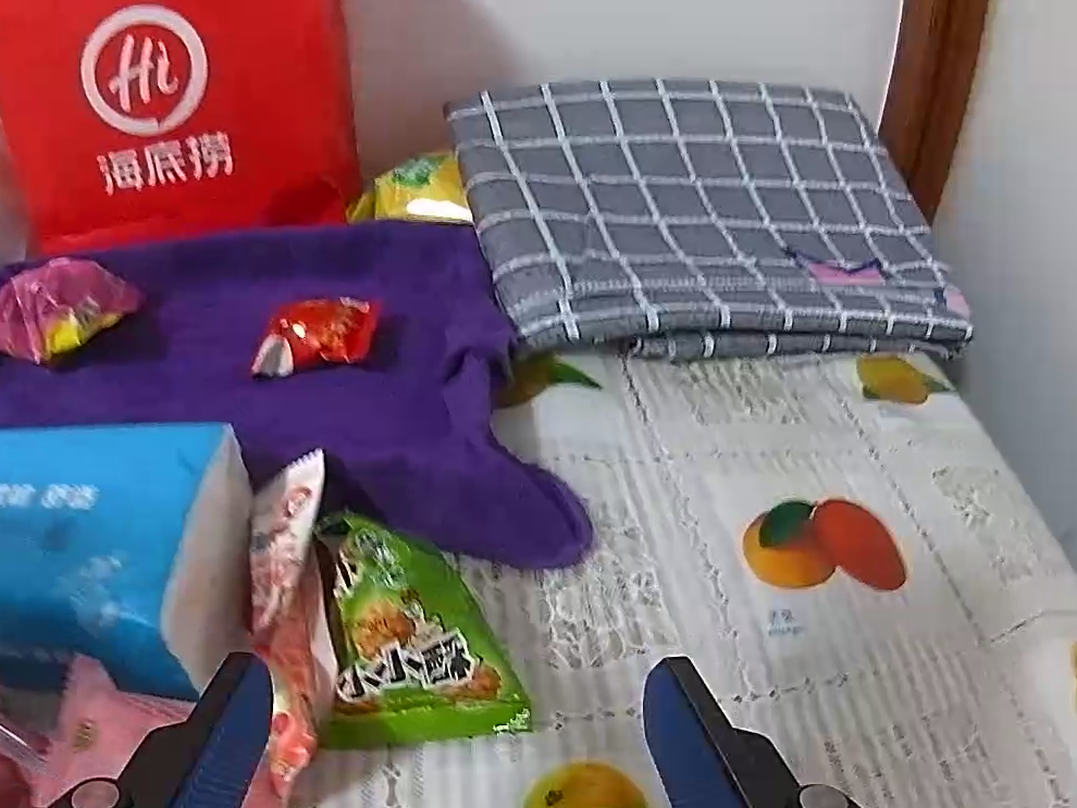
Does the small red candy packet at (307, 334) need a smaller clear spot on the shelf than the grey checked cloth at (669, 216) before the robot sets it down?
yes
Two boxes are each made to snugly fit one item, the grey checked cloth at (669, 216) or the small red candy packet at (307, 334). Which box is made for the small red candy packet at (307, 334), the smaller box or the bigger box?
the smaller box
